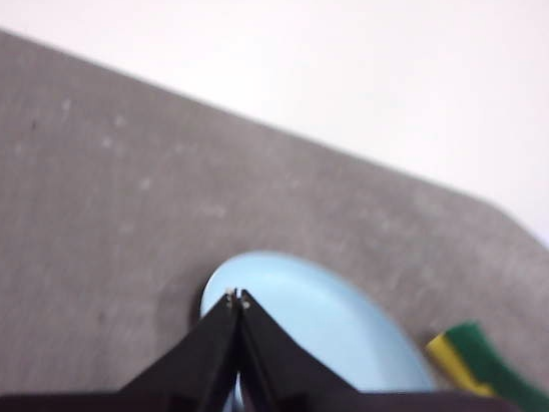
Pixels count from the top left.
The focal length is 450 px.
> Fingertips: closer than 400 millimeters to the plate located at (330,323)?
yes
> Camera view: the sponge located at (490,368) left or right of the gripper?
From what I can see, right.
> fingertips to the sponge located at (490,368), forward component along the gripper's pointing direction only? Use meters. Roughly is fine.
Around 0.23 meters forward.
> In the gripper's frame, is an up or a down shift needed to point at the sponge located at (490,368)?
It's down in the gripper's frame.
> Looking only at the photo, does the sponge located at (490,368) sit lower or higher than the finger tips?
The sponge located at (490,368) is lower in the photo.
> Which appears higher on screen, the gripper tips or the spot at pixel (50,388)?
The gripper tips are higher in the image.
